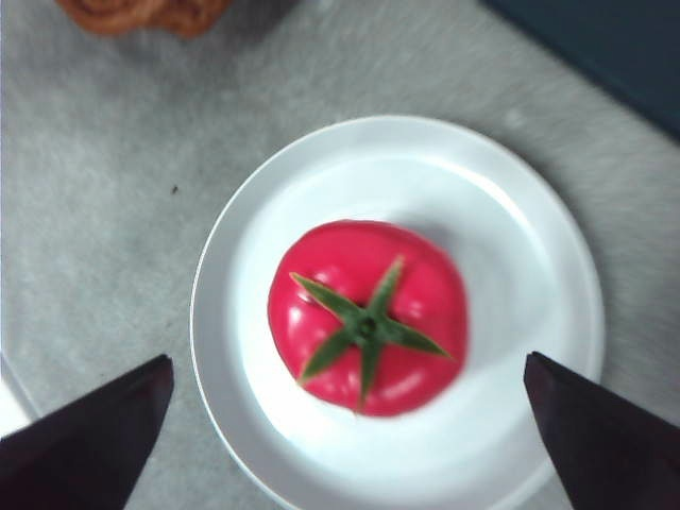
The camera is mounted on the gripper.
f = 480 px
1. Which is the more faraway one, the tomato at <369, 317> or the plate at <218, 276>?
the plate
2. What's the front-to-back distance from point <368, 236> to point <137, 221>, relative to the camera (centimetres)?
10.6 cm
3. Out of point <165, 335> and point <581, 24>, which is closer in?
point <581, 24>
4. Distance of point <260, 30> from the lens (centimetres)?
27.7 cm
5. What's the range from the camera to point <577, 65> (centimetres)?
21.9 cm
6. Can you measure point <317, 164> to the tomato at <369, 317> (centimetres)?
10.7 cm
7. If I'm looking through this camera, how far away is point <317, 164> (centimetres)?
24.4 cm
